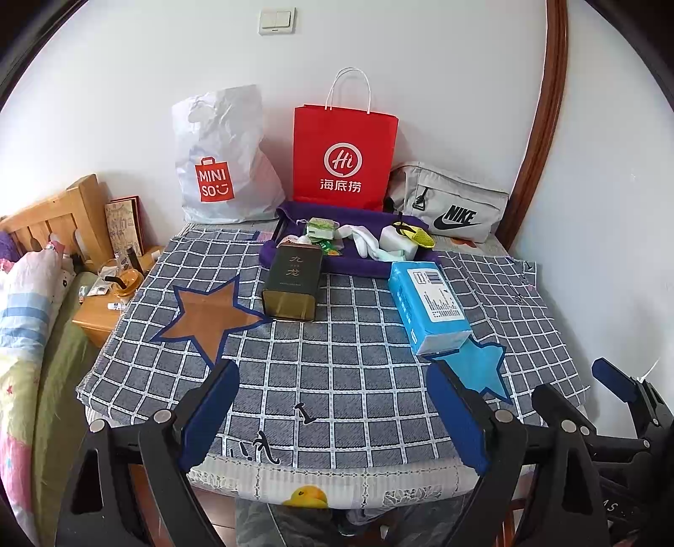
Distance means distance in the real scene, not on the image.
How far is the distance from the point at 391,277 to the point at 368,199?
0.825 feet

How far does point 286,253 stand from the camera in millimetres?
415

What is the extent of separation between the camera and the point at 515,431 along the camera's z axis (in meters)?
0.06

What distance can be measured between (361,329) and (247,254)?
0.27m

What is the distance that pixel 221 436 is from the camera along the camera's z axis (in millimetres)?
254

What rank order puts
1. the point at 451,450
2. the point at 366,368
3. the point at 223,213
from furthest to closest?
the point at 223,213 → the point at 366,368 → the point at 451,450

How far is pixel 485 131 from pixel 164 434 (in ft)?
2.87

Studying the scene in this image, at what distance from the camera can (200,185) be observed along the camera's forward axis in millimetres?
479

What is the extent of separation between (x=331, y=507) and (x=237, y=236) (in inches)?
20.94

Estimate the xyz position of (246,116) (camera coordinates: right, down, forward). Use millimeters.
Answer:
(-167, -338, 394)

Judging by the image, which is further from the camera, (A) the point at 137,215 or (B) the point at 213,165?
(A) the point at 137,215

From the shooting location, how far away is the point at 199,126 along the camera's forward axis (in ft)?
1.24

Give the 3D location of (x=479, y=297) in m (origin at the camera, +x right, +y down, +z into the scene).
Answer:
(0.300, 0.011, 0.472)

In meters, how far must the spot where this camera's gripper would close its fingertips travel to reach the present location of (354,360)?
0.24

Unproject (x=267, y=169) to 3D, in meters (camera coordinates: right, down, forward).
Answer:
(-0.145, -0.272, 0.513)

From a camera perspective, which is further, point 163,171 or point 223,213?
point 163,171

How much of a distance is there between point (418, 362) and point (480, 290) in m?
0.26

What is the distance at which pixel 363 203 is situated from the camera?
60.6 cm

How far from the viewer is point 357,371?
1.127 feet

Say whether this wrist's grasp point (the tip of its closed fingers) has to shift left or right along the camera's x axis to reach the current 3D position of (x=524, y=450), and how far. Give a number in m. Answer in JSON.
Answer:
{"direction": "right", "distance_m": 0.059}

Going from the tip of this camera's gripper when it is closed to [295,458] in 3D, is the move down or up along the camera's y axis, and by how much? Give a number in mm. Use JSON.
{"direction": "down", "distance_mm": 154}

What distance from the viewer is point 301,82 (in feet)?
1.57

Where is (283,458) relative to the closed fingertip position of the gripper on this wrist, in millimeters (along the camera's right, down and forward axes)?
(-56, 154, 118)

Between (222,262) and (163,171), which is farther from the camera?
(163,171)

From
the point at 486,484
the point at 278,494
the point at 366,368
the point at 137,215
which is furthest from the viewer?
the point at 137,215

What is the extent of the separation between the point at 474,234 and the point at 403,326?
1.344 feet

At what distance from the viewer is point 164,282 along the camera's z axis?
411mm
